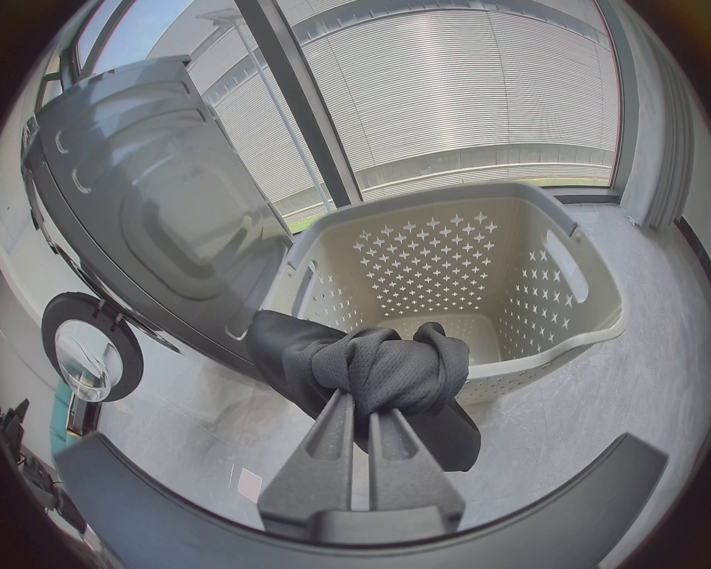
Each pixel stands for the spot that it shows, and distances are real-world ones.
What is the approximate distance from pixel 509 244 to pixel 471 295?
0.163 metres

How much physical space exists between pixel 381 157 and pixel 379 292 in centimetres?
59.3

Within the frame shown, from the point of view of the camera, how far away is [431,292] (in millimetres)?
436

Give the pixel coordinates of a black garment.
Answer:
[385,363]

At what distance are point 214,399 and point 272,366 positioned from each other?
0.712 metres

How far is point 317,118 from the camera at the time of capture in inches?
19.63

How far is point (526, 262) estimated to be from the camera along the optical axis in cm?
25.4

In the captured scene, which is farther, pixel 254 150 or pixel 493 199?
pixel 254 150

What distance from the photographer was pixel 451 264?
14.04 inches

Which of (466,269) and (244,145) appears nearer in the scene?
(466,269)

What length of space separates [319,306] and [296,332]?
0.472 feet

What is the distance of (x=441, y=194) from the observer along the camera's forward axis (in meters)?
0.261

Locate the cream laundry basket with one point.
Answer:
(518, 363)

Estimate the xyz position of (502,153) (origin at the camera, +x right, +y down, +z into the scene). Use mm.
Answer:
(612, -546, 582)

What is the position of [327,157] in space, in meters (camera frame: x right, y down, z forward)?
(-0.094, -0.427, 0.575)

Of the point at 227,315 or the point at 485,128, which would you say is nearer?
the point at 227,315

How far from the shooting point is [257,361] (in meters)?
0.176

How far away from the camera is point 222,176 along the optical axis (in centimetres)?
32.7

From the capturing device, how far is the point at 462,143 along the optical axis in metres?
0.599
